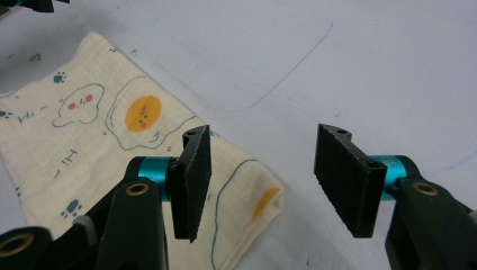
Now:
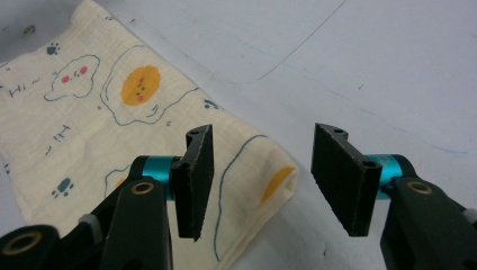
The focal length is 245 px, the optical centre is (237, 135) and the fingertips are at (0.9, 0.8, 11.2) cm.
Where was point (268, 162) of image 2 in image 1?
[257, 183]
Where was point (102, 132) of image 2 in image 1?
[108, 156]
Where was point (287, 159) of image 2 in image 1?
[274, 180]
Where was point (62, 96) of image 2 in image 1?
[69, 122]
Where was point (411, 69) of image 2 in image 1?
[380, 99]
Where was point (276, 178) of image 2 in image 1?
[264, 198]
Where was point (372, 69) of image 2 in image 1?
[348, 99]
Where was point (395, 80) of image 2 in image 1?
[367, 109]
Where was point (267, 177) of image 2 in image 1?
[257, 197]
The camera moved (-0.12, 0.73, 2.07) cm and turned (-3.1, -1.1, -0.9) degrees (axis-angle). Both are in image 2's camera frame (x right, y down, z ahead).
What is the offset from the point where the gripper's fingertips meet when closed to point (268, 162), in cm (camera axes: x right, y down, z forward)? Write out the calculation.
Match in image 1: (257, 183)
Lens distortion: small
With the camera's turn undone = (257, 183) rotated by (3.1, 1.1, 0.9) degrees = (261, 170)
Disparity in y = 170 − 162 = 8 px, too small to triangulate
Depth ≈ 13.1 cm
Right of the camera = (x − centre x) × depth ÷ focal length = (268 − 237) × 13.1 ÷ 245 = 1.7 cm
Down from the camera = (y − centre y) × depth ÷ focal length = (162 − 135) × 13.1 ÷ 245 = 1.4 cm
From the fingertips = (right, down, depth) − fingertips = (1.7, 1.4, 13.1) − (0.9, 0.8, 11.2) = (0.8, 0.6, 1.9) cm
If I closed now, would that point be between the fingertips? no
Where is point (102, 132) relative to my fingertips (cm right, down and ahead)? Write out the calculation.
Match in image 1: (108, 156)
Lens distortion: small
With the camera's turn undone = (108, 156) rotated by (3.1, 1.1, 0.9) degrees = (114, 141)
Disparity in x = 114 − 102 = 12 px
Pixels from centre = 114 − 237 = -123 px
Depth = (focal length × move right − pixels from centre × move ahead) ÷ disparity = (245 × (-0.12) − (-123) × 2.07) ÷ 12 = (-29.4 − (-254.61)) ÷ 12 = 225.21 ÷ 12 = 18.8 cm
Right of the camera = (x − centre x) × depth ÷ focal length = (102 − 237) × 18.8 ÷ 245 = -10.4 cm
Down from the camera = (y − centre y) × depth ÷ focal length = (132 − 135) × 18.8 ÷ 245 = -0.2 cm
From the fingertips = (right, down, depth) − fingertips = (-10.4, -0.2, 18.8) − (0.9, 0.8, 11.2) = (-11.3, -1.0, 7.6) cm
If I closed now, would that point be between the fingertips? no
